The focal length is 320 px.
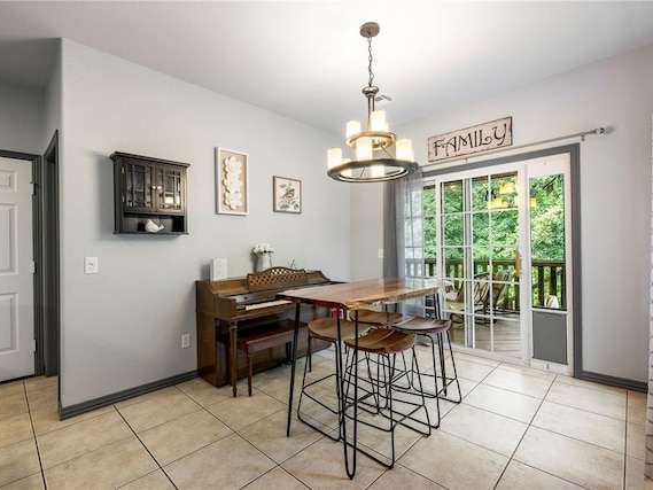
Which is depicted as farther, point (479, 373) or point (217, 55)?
point (479, 373)

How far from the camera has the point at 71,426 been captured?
2.22 m

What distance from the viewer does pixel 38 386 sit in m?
2.87

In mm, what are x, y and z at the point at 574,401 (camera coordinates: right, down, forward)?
(1931, 1216, 2552)

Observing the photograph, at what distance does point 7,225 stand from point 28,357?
49.3 inches

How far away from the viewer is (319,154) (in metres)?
4.29

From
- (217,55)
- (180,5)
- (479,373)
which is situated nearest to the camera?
(180,5)

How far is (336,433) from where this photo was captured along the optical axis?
2122 millimetres

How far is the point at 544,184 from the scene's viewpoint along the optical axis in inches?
125

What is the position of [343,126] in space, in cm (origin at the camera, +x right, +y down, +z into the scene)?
(22, -154, 422)

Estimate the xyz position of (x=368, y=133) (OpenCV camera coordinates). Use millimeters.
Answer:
(279, -733, 2138)

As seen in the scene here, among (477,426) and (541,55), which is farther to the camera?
(541,55)

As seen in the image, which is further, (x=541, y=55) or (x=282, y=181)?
(x=282, y=181)

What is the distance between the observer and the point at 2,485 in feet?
5.52

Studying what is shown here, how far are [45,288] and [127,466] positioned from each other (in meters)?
2.15

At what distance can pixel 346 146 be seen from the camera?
15.3ft

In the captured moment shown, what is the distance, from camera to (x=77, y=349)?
7.83 ft

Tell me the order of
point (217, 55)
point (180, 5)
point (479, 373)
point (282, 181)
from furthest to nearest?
point (282, 181), point (479, 373), point (217, 55), point (180, 5)

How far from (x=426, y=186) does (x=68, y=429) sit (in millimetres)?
3989

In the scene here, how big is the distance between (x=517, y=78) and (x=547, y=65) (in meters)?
0.26

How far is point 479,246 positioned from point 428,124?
1575mm

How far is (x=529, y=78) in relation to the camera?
3.10 metres

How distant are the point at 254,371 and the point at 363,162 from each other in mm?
2232
